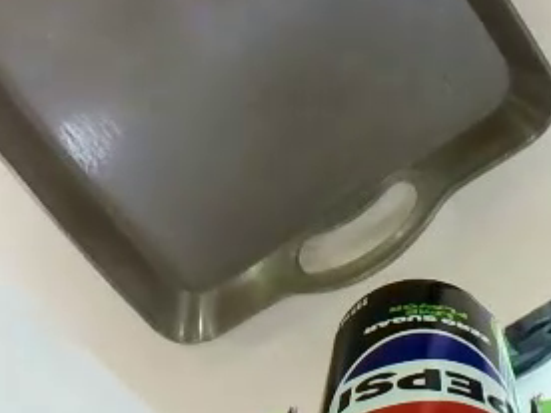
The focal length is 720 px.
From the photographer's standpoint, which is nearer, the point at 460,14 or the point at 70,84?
the point at 460,14

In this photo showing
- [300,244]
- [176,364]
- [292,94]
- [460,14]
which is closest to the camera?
[460,14]

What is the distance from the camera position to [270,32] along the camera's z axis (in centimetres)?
38.8

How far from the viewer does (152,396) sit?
0.516 m

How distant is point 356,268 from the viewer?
0.414 m

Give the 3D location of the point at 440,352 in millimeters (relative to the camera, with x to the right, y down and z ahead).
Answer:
(36, 32, 154)

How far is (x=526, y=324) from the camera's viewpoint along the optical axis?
580 mm

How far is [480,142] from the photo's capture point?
0.388 metres

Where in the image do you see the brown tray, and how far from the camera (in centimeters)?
(166,34), 39.6 centimeters

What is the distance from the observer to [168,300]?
0.467m

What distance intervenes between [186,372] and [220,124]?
0.613 ft

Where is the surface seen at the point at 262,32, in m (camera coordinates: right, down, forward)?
(-0.009, -0.094, 0.388)

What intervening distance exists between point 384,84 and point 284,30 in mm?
62

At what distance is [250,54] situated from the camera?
39.4cm

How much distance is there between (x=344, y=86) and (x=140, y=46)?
11.8cm

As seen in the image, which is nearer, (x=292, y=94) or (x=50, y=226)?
(x=292, y=94)

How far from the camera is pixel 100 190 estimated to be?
0.445 metres

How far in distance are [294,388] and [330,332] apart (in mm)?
57
